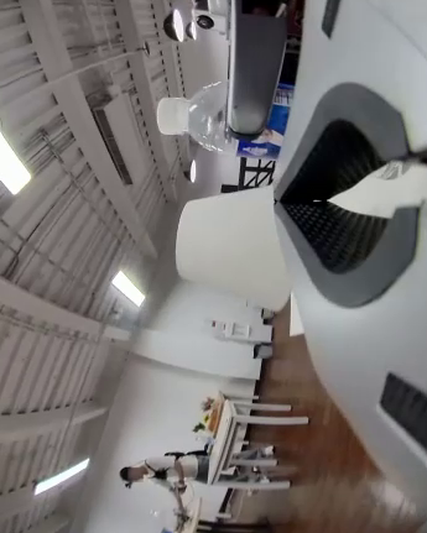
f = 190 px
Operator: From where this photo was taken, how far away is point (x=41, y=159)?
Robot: 1.134 m
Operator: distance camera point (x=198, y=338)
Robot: 3.467 m
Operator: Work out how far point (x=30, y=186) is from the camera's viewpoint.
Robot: 1.128 m
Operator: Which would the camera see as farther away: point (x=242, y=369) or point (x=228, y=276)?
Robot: Point (x=242, y=369)
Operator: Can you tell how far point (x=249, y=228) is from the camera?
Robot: 0.240 m
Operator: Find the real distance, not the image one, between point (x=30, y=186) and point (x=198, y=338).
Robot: 3.377 m
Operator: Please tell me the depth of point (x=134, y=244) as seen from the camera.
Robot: 3.580 m
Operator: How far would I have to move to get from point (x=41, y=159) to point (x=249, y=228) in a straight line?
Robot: 2.133 m
